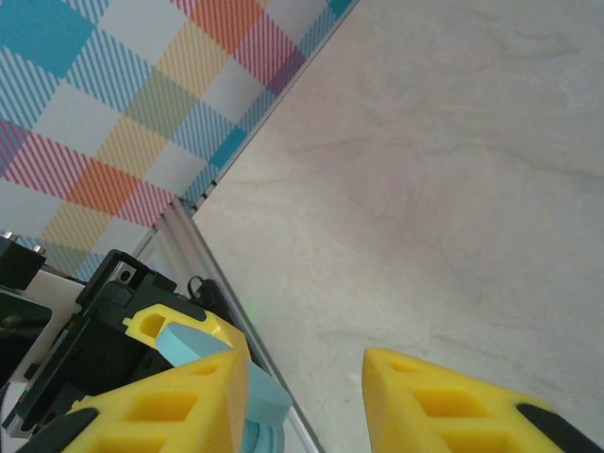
### What depth would a depth sensor at the camera report for pixel x=239, y=189?
23.6 in

### Estimate depth: pixel x=98, y=243.
26.8 in

### How far is pixel x=239, y=301 from where the picture was taken?
20.6 in

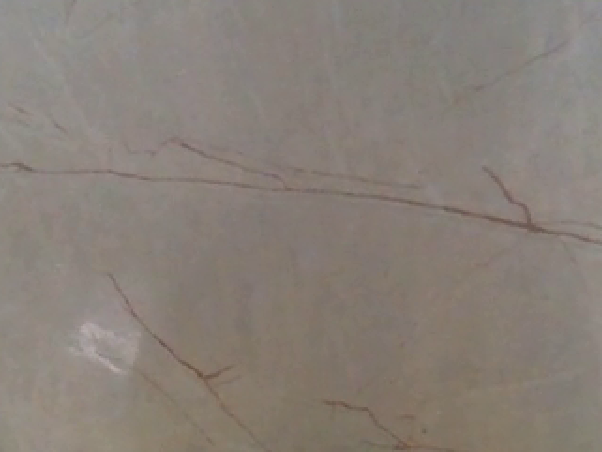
### What depth would a depth sensor at the camera report for pixel x=389, y=70?
2.9 in

### Estimate depth: pixel x=75, y=21.
2.9 in

### How far is pixel x=40, y=75 from where the picture was taken?
3.0 in

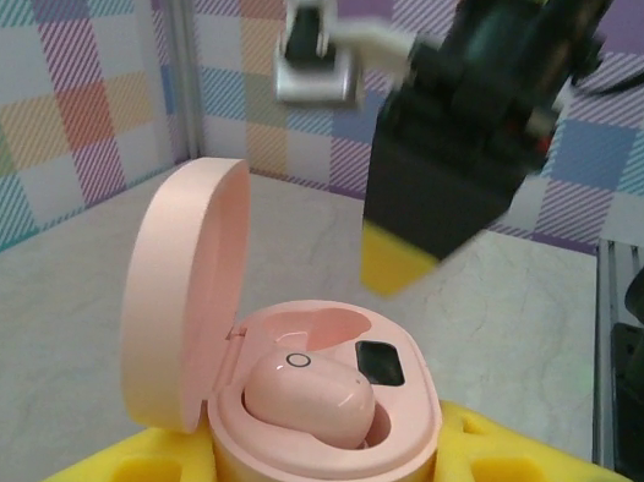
### What depth would a depth sensor at the camera report for pixel x=180, y=91?
35.0 in

### Estimate depth: pixel x=249, y=474.
2.5 in

### How far is pixel x=32, y=454 from where the picture was taken?
14.6 in

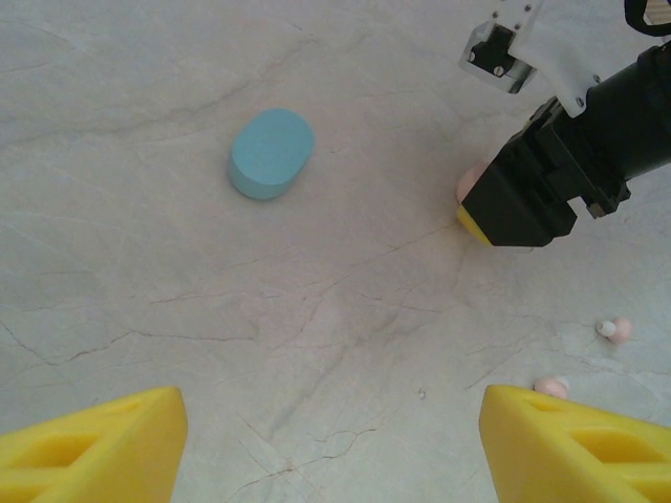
### What depth would a depth sensor at the camera report for pixel x=311, y=209?
10.4 in

### Estimate depth: pixel x=36, y=39.
9.4 in

### How far is pixel x=24, y=449 from where the picture was taken?
2.6 in

